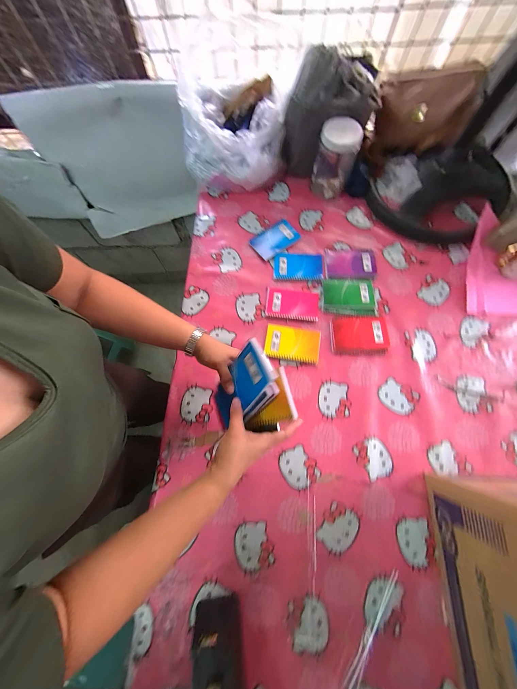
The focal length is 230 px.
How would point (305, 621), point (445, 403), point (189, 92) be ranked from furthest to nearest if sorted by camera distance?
point (189, 92), point (445, 403), point (305, 621)

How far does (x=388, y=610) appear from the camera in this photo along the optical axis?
16.40 inches

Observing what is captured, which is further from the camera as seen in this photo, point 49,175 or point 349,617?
point 49,175

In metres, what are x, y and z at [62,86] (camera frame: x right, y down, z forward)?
(-0.549, -0.721, 0.652)

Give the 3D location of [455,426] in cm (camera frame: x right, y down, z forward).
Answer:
(42.8, 17.8, 50.8)

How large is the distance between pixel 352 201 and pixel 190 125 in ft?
1.627

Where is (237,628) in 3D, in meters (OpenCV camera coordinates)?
(-0.035, 0.480, 0.395)

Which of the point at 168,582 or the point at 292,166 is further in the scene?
the point at 292,166

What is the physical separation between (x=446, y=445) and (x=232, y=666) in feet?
1.754

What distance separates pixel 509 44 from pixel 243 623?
140.1cm

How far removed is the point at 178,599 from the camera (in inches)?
17.07

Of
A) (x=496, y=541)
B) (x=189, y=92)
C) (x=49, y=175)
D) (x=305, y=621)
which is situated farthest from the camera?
(x=49, y=175)

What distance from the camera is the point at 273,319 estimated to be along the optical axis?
59.7 centimetres

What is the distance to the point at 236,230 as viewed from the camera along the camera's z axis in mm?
685

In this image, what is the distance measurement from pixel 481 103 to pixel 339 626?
3.812ft

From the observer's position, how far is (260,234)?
0.677 metres

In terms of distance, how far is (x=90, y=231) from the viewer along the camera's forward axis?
1.029 m

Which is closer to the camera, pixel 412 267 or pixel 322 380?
pixel 322 380

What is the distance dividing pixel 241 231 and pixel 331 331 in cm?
39.2

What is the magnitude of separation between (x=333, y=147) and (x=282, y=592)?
38.26 inches

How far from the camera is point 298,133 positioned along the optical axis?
2.079 ft

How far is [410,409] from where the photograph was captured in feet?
1.716

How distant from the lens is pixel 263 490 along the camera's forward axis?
1.612 feet
